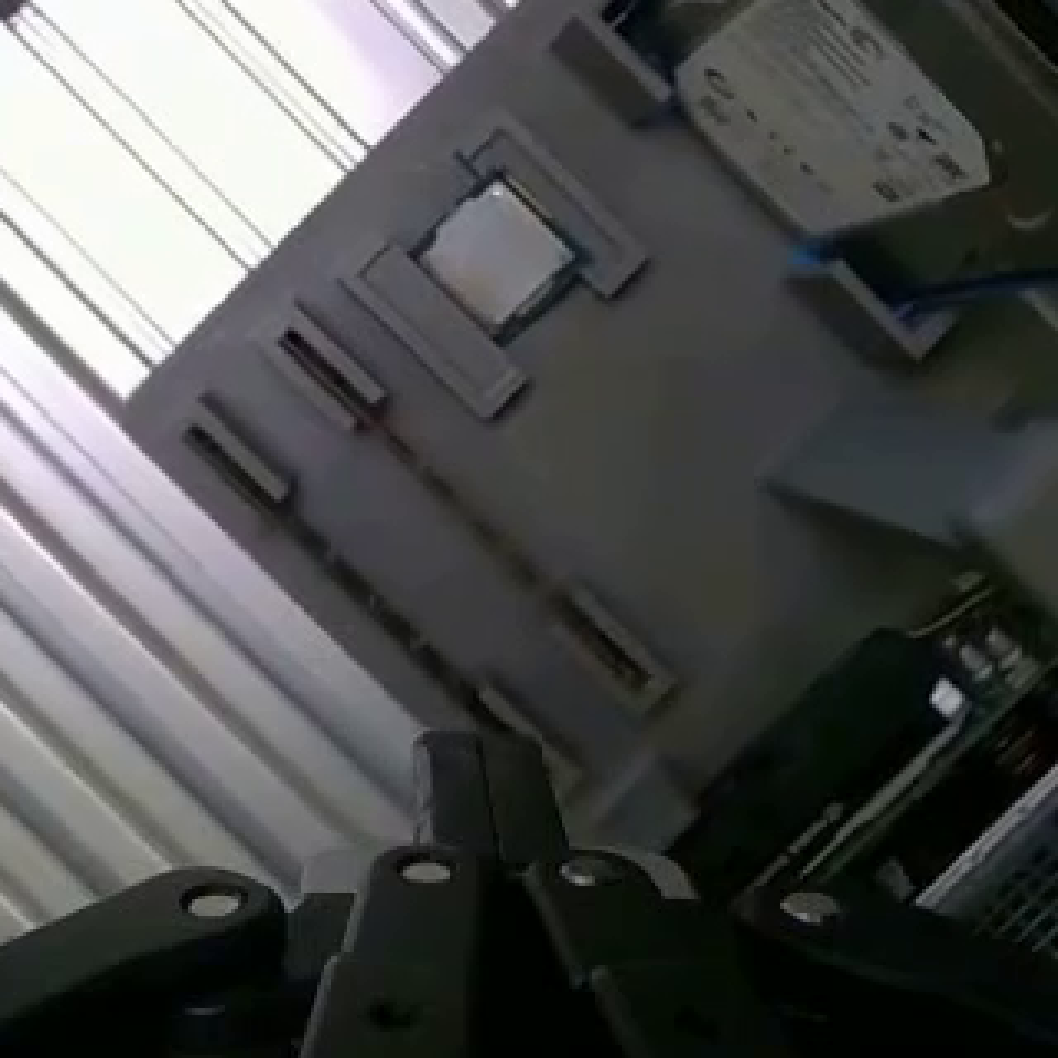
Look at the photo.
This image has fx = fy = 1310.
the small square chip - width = 34 mm
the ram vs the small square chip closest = the ram
